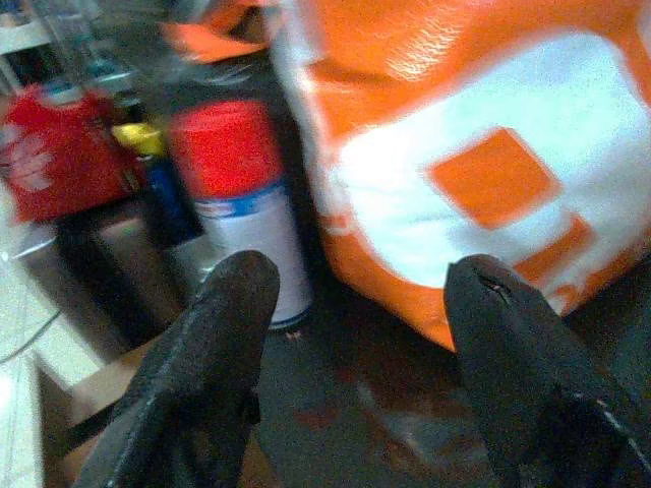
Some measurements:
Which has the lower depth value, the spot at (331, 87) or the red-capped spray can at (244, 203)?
the spot at (331, 87)
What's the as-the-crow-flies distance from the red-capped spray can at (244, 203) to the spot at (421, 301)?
about 137 mm
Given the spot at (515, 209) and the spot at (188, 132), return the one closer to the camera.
the spot at (515, 209)
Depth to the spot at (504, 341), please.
about 73 mm
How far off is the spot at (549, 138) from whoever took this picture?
about 213 mm
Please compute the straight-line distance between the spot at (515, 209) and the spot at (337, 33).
about 135 mm
